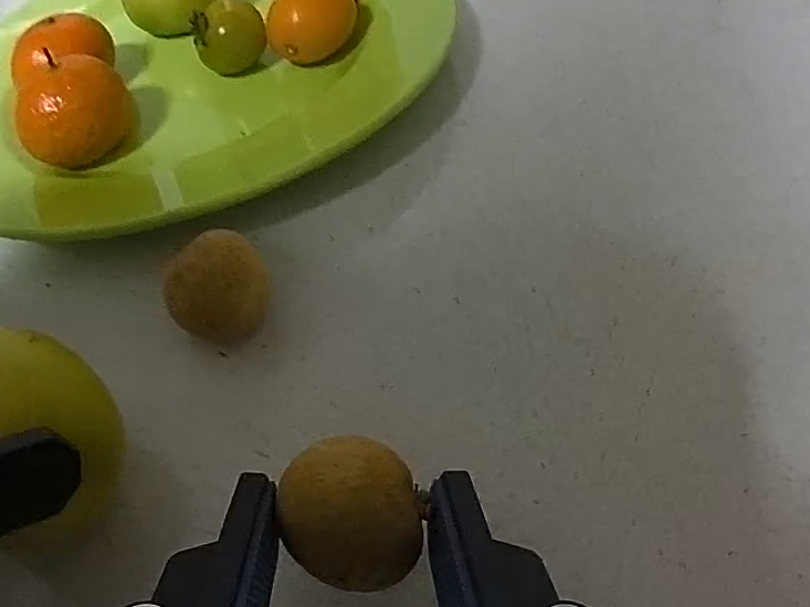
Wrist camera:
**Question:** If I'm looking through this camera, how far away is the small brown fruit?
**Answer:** 10.7 centimetres

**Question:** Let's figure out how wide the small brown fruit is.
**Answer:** 2.5 centimetres

